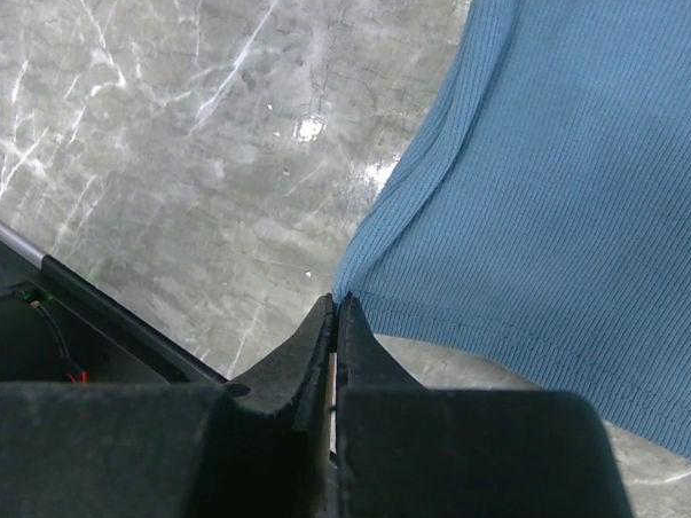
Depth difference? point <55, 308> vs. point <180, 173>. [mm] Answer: 50
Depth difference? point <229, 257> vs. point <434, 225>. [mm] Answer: 55
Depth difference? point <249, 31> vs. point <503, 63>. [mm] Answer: 36
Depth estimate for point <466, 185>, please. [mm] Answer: 152
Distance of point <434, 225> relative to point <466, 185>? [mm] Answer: 18
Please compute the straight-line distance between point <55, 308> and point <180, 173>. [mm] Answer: 123
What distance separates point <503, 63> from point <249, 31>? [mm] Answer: 99
